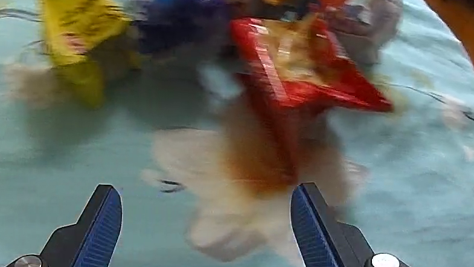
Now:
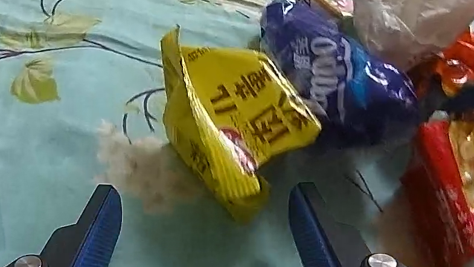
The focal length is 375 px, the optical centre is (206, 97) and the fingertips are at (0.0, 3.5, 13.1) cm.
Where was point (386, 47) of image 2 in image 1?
out of view
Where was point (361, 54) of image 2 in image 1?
out of view
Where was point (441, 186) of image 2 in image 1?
[255, 58]
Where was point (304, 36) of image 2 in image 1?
out of view
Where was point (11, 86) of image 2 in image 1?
out of view
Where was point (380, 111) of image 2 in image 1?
[184, 10]
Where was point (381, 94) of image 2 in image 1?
out of view
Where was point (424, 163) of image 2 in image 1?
[238, 49]
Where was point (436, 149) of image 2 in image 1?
[245, 35]
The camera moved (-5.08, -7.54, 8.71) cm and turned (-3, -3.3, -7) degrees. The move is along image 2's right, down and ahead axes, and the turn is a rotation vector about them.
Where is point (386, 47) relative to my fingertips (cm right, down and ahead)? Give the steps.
In image 1: out of view, so can't triangulate
Depth by eye ~ 16.0 cm
Right of the camera ~ 8.4 cm
Down from the camera ~ -2.4 cm
From the fingertips = (right, down, depth) - fingertips = (8.4, -2.4, 16.0) - (0.0, 3.5, 13.1) = (8.4, -5.9, 2.9) cm
Is that point where the fingertips would close? no
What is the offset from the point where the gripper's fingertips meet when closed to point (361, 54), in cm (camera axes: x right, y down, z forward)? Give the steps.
In image 1: out of view, so can't triangulate
Depth by eye ~ 13.9 cm
Right of the camera ~ 6.2 cm
Down from the camera ~ -1.7 cm
From the fingertips = (right, down, depth) - fingertips = (6.2, -1.7, 13.9) - (0.0, 3.5, 13.1) = (6.2, -5.2, 0.8) cm
Is that point where the fingertips would close? no
